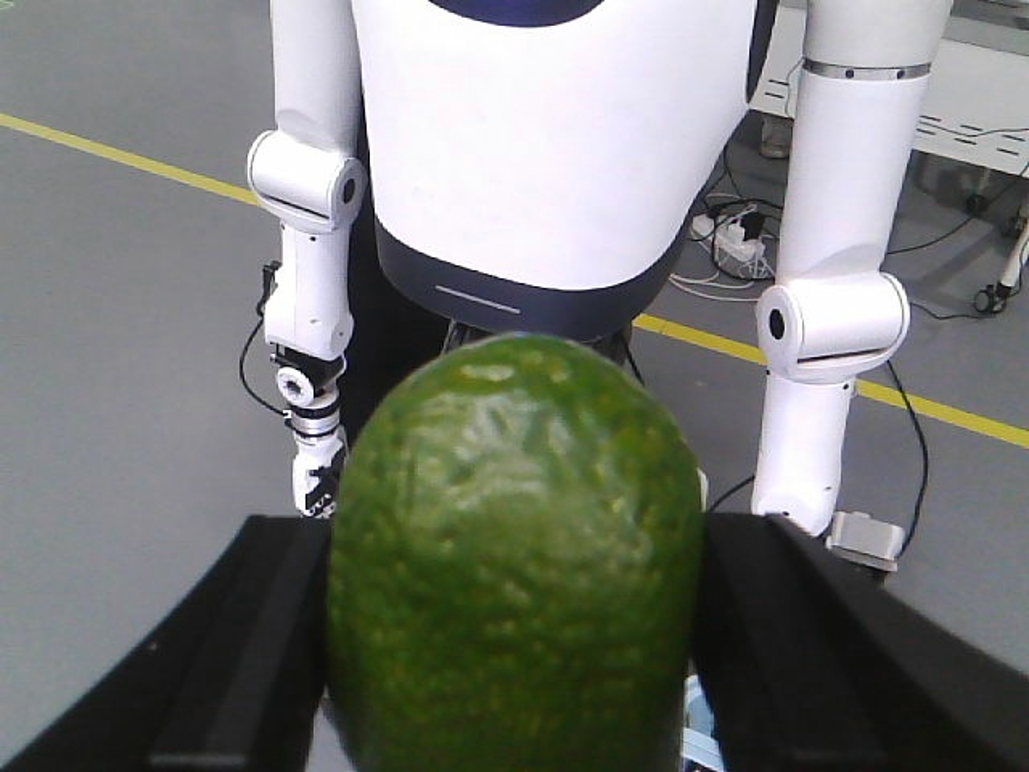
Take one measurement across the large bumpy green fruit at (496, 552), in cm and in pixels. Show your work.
Physical span ~ 4.9 cm
Edge pixels: (330, 552), (700, 552)
Apparent span = 700 - 330 = 370 px
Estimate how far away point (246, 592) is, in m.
0.099
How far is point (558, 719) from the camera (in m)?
0.093
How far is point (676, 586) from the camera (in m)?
0.099
